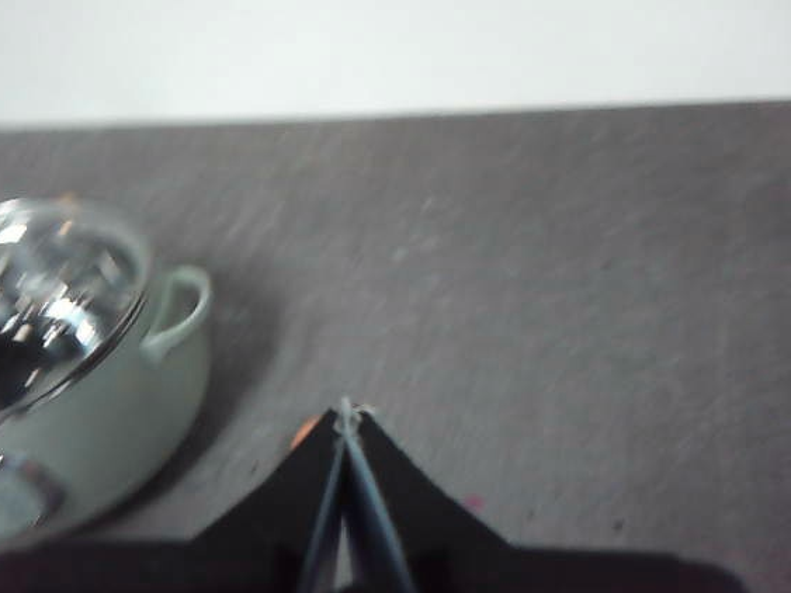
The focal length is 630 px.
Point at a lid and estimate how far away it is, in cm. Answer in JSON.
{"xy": [11, 295], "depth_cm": 48.4}
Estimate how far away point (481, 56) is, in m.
0.717
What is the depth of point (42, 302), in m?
0.496
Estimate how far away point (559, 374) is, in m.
0.476
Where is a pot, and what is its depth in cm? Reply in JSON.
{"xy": [52, 359], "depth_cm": 51.0}
